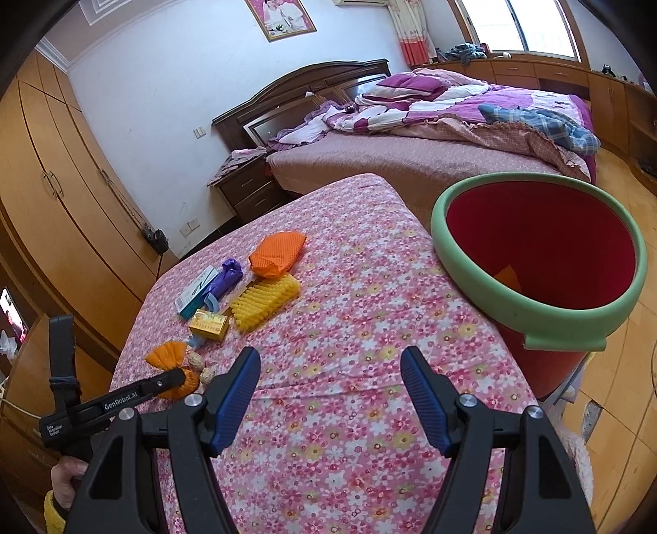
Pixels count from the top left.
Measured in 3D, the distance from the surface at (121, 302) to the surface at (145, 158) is 149.2 cm.
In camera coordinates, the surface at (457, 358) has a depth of 15.1 cm.
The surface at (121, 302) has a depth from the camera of 72.5 cm.
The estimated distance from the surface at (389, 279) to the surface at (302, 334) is 9.5 cm.
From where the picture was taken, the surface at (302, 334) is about 22.7 cm away.
